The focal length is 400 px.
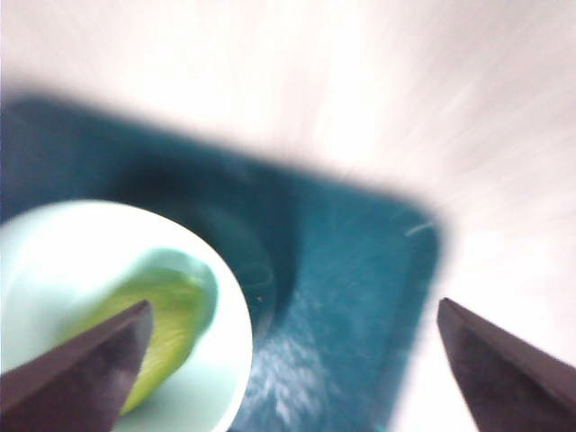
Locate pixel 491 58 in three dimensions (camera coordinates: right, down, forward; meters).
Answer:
(0.102, -0.081, 0.212)

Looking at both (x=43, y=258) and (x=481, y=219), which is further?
(x=481, y=219)

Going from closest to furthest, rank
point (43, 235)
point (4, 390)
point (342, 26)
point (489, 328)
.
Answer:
1. point (4, 390)
2. point (489, 328)
3. point (43, 235)
4. point (342, 26)

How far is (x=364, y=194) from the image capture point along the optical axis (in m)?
0.22

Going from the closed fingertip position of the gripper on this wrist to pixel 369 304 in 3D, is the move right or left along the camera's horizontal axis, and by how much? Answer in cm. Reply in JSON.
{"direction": "right", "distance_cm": 4.0}

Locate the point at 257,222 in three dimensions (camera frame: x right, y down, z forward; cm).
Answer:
(-2.0, 0.4, 22.1)

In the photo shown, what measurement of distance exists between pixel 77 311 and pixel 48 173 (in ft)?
0.27

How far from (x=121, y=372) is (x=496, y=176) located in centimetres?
20.0

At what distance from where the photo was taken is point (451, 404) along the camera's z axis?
9.08 inches

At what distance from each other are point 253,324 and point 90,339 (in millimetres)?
135

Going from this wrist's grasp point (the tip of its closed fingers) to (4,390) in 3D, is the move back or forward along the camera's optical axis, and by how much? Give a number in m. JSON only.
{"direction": "back", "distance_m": 0.049}

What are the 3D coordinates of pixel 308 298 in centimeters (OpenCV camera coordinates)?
(0.7, 4.6, 22.3)

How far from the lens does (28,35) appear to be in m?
0.21

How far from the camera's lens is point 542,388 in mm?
78

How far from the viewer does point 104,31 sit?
0.699 ft

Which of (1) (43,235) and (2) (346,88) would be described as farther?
(2) (346,88)

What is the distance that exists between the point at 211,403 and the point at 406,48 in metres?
0.20

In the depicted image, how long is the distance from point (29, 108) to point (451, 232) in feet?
0.77

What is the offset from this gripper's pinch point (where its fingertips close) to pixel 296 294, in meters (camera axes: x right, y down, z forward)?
(0.000, 0.014, 0.100)

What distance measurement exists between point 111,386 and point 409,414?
0.609 feet

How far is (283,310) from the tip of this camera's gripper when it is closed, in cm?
10.4

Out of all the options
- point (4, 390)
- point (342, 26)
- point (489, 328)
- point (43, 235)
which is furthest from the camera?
point (342, 26)

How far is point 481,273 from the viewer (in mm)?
224

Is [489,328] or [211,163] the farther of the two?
[211,163]

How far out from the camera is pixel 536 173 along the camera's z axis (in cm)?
21.8

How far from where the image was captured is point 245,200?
220 millimetres

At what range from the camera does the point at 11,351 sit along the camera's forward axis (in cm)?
18.1
